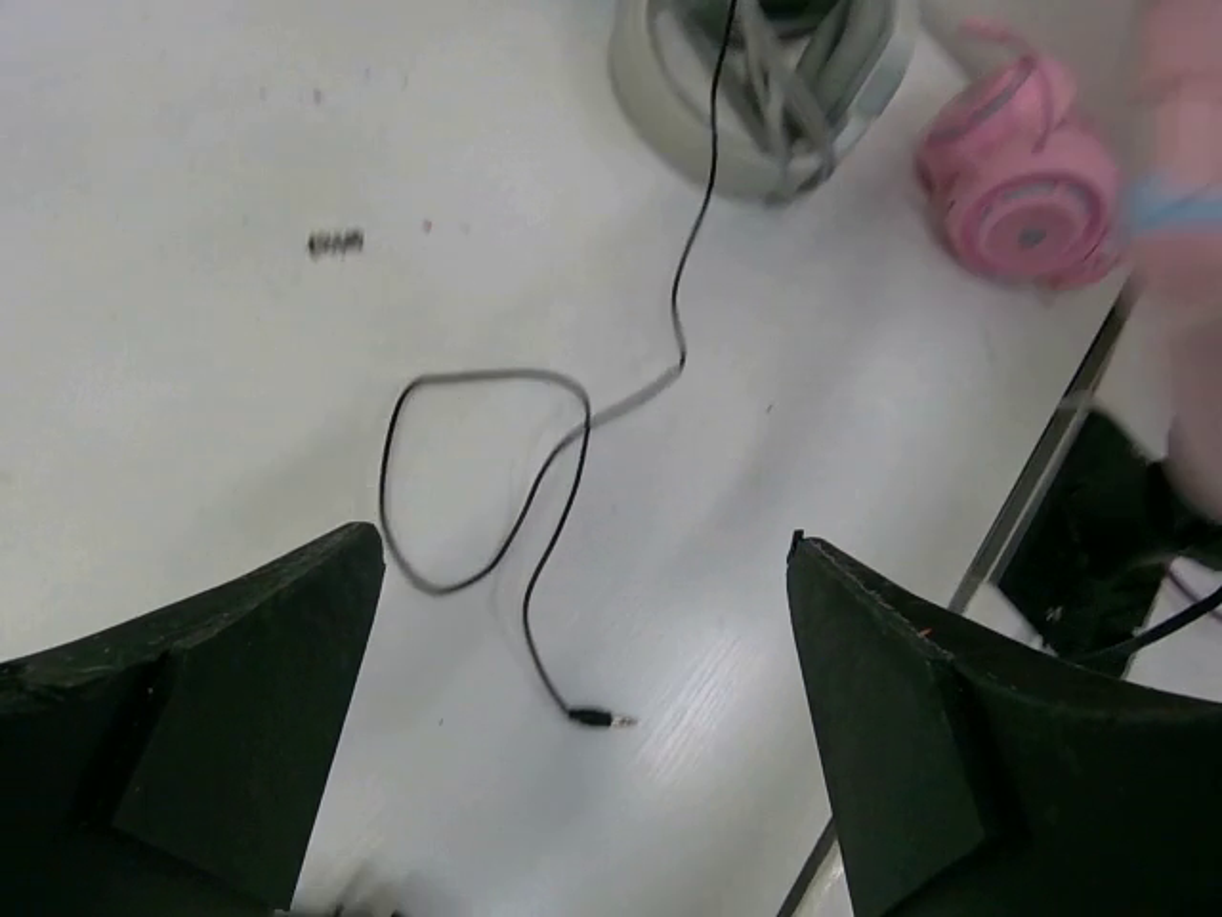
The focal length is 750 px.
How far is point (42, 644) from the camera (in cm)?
27.9
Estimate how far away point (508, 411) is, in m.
0.384
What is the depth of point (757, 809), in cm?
36.8
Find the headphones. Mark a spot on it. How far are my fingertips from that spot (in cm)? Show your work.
Where the fingertips would meet: pixel (580, 549), depth ≈ 14.9 cm
Headphones: pixel (1020, 180), depth ≈ 49.0 cm
Ahead = object depth − fingertip depth = 49.0 − 14.9 = 34.1 cm
Right of the fingertips ≈ 27.6 cm
Down from the fingertips ≈ -20.5 cm
Distance = √(ahead² + right² + down²) = √(34.1² + 27.6² + (-20.5)²) = 48.4 cm
